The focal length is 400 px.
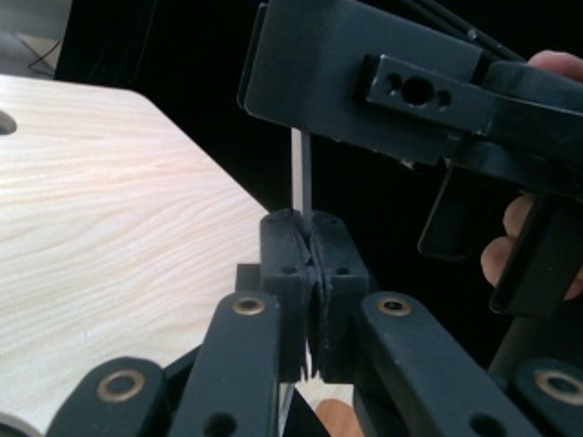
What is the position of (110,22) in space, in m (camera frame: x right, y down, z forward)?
(-0.541, -0.586, 1.129)

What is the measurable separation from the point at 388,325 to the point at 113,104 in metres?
0.504

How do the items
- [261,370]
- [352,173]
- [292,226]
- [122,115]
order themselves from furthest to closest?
[352,173], [122,115], [292,226], [261,370]

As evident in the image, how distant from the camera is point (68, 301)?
24.3 centimetres

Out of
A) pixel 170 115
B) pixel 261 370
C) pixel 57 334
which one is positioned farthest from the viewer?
pixel 170 115

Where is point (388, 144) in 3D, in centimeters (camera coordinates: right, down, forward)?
(1.6, -1.2, 6.5)

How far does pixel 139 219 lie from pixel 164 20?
1.087m

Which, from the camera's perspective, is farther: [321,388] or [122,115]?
[122,115]

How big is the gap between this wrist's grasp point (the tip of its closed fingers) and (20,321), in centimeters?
19.6

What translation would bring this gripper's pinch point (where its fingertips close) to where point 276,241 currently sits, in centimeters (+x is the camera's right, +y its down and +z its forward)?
(-0.5, -0.1, -1.9)

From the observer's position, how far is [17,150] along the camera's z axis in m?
0.318

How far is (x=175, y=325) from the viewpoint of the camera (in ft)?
0.923

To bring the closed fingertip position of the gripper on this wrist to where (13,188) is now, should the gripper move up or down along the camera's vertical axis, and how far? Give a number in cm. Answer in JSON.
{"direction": "up", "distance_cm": 3.0}

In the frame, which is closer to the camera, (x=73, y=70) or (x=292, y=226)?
(x=292, y=226)

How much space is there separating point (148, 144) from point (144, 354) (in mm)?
280

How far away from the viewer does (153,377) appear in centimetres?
5.5

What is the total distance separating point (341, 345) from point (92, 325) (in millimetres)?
214

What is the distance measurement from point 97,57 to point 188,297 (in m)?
1.167

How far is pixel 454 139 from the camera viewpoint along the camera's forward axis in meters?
0.068

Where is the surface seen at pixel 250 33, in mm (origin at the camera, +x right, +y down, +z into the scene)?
(-124, -553, 1168)

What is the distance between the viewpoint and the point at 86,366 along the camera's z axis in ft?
0.719

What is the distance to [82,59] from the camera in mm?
1155

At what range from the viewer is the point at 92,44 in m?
1.143

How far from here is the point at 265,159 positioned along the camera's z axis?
48.14 inches

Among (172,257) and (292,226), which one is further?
(172,257)

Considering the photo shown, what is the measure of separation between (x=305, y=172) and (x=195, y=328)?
0.227 meters

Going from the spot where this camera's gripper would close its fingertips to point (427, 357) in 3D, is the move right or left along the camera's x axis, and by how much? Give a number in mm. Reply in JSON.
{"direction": "right", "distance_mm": 19}
